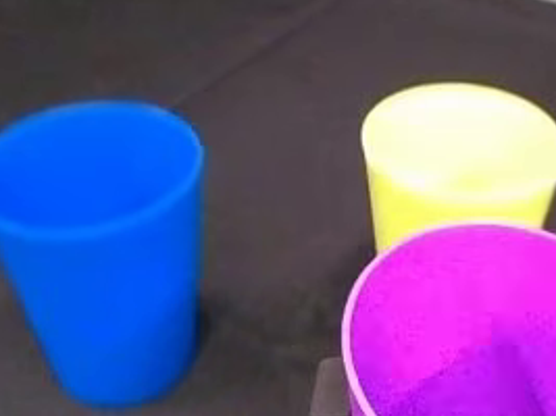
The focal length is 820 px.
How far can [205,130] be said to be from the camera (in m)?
0.413

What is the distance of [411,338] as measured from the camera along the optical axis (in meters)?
0.184

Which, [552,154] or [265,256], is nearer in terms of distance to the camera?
[552,154]

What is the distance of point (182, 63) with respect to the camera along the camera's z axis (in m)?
0.465

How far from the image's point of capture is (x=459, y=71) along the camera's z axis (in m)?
0.452

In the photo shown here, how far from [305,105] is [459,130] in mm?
161

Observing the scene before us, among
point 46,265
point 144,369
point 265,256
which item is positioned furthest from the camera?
point 265,256

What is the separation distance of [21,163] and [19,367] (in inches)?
2.95

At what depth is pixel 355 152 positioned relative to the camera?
39.2 centimetres

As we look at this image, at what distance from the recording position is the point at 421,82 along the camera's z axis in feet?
1.451

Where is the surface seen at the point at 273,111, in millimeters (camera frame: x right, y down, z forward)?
(-1, -50, 423)

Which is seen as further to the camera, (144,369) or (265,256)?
(265,256)

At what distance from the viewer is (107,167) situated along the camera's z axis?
0.286 meters

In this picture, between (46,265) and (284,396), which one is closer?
(46,265)

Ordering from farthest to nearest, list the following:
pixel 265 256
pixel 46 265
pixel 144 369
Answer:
pixel 265 256
pixel 144 369
pixel 46 265

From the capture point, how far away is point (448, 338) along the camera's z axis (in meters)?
0.185

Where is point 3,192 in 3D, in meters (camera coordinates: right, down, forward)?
(-0.079, -0.005, 0.261)

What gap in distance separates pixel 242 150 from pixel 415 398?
22.2 centimetres

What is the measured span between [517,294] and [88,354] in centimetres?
14.0

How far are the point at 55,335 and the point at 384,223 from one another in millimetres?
102

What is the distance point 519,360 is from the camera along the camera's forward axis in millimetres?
183

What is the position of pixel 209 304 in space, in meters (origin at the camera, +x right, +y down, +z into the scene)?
(-0.024, 0.035, 0.319)

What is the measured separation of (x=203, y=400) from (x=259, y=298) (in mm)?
48
